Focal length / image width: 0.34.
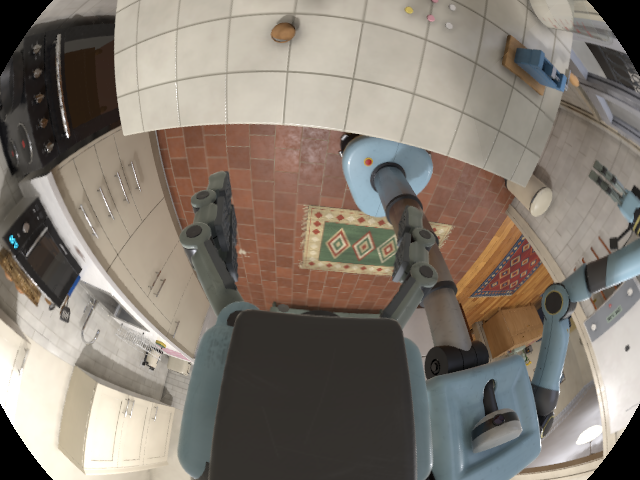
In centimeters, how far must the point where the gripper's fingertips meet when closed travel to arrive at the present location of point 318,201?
136.3

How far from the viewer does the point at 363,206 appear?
119.4 centimetres

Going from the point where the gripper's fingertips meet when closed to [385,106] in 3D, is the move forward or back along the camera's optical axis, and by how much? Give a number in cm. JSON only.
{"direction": "forward", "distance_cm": 14.5}

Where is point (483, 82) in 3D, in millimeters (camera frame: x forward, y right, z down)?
(226, 283, -273)

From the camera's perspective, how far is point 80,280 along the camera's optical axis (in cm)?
79.4

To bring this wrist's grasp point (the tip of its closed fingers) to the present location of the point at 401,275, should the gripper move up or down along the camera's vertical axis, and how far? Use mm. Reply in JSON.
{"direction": "down", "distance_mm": 42}

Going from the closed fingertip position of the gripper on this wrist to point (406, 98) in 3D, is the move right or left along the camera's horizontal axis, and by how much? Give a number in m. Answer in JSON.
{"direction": "right", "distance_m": 0.139}

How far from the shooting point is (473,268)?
1.970m

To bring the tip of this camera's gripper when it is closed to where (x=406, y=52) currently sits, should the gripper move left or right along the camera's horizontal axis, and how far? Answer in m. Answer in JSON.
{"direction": "right", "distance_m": 0.132}

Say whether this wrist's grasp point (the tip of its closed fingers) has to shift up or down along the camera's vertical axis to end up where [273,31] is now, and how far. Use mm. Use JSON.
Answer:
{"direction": "up", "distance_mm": 261}

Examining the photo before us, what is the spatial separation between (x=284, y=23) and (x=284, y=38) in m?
0.024

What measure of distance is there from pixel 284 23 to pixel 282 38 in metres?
0.024

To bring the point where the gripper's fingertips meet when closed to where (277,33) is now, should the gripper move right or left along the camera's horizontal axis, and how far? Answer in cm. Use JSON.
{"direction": "left", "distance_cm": 5.7}

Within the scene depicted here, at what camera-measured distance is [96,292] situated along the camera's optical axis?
947 mm

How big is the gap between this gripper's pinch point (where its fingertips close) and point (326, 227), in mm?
1496

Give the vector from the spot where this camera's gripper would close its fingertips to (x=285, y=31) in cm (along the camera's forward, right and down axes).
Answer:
(4.7, -4.5, -25.6)

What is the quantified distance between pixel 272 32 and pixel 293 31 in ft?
0.097

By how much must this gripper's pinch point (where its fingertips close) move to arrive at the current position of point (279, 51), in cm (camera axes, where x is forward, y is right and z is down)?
(8.8, -5.9, -25.7)

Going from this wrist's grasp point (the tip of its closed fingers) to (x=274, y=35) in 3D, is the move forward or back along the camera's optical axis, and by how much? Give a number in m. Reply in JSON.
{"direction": "forward", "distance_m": 0.055}

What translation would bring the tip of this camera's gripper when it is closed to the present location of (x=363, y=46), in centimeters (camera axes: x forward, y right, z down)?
(7.9, 6.5, -26.1)
